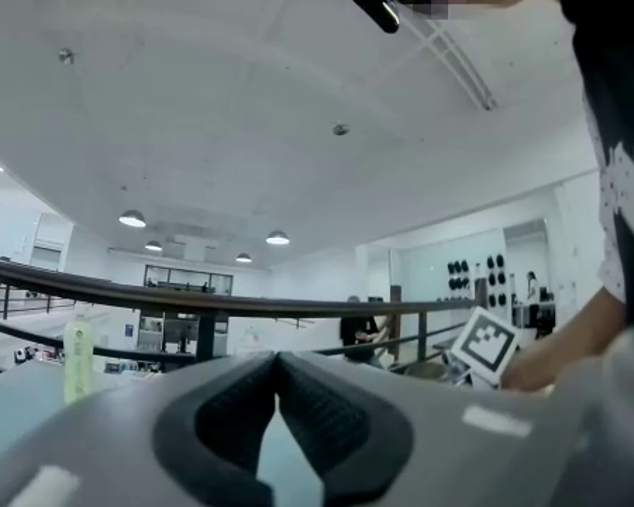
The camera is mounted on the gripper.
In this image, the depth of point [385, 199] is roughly 431 cm.
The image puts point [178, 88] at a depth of 208 cm.
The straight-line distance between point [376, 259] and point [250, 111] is 469 cm.
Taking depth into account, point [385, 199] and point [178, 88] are 413 cm apart.
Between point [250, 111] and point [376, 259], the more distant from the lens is point [376, 259].
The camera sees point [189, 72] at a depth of 191 cm.
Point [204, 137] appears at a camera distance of 313 cm.
